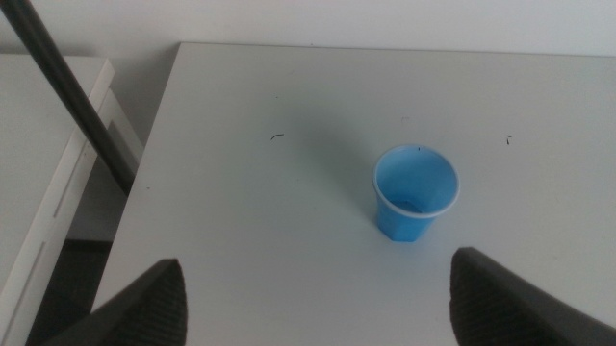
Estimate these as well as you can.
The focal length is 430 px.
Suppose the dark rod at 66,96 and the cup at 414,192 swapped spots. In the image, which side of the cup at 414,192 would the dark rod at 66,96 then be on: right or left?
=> right
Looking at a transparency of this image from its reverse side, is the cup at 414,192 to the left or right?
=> left
